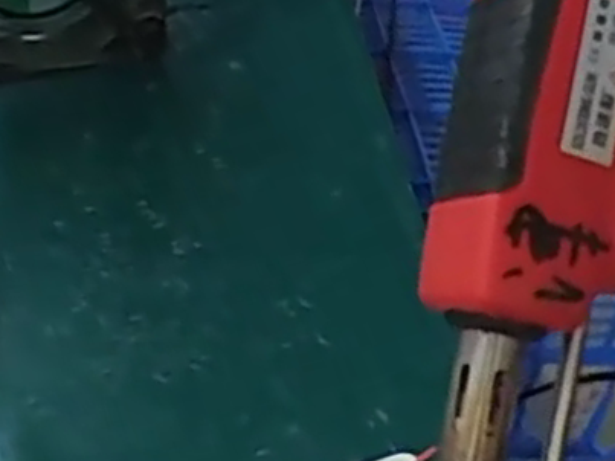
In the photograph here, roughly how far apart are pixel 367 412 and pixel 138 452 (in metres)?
0.074

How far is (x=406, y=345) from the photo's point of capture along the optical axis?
36.6cm

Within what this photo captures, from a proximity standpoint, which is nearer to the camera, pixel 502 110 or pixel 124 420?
pixel 502 110

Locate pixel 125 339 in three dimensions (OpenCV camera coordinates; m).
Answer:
(-0.061, 0.037, 0.353)

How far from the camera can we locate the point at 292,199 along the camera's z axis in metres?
0.420

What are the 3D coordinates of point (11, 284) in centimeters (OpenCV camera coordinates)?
(-10.6, 1.9, 37.2)

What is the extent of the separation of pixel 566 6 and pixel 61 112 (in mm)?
307

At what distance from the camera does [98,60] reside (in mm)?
488

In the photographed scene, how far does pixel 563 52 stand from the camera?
0.203 metres

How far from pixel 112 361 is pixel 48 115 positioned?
0.166 metres

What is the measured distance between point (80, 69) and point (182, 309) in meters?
0.168

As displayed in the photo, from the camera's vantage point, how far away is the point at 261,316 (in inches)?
14.45

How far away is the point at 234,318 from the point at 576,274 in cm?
18.1

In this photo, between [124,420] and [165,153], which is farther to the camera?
[165,153]

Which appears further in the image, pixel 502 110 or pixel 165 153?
pixel 165 153

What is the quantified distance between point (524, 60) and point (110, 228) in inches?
9.20

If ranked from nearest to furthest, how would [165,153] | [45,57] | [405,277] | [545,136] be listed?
[545,136], [405,277], [165,153], [45,57]

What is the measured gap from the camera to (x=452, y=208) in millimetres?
210

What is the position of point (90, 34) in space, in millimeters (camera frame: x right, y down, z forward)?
(-102, -92, 490)

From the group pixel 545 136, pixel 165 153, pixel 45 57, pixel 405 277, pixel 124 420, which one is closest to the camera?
pixel 545 136

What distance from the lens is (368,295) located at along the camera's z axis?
38.8 centimetres

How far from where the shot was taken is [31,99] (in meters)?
0.482

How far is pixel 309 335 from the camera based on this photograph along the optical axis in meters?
0.363
